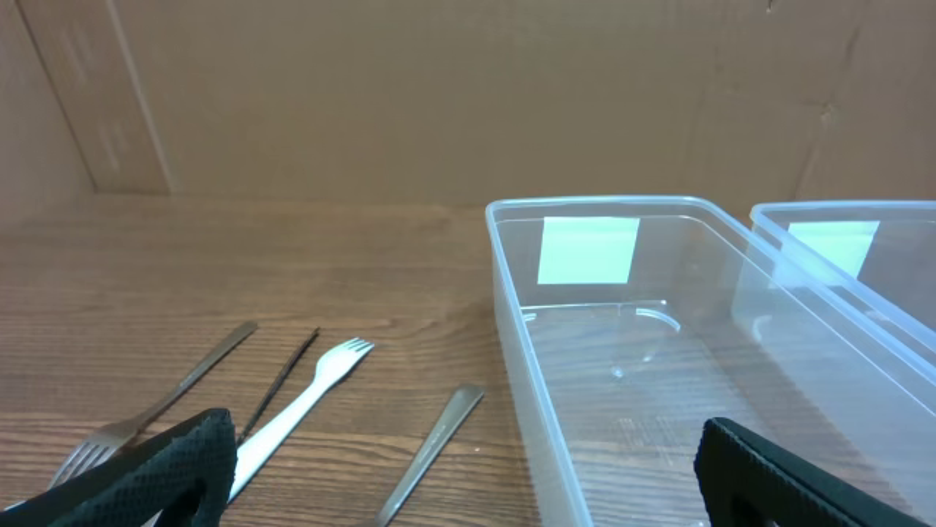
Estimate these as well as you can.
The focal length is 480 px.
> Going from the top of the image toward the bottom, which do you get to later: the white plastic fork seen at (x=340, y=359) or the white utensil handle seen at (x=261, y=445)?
the white utensil handle
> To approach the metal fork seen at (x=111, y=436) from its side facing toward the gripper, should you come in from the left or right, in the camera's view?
right
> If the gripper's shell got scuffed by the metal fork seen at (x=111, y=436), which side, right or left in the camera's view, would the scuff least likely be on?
right
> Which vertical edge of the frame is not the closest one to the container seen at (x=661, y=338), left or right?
left
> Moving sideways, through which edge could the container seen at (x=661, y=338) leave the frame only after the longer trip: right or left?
left
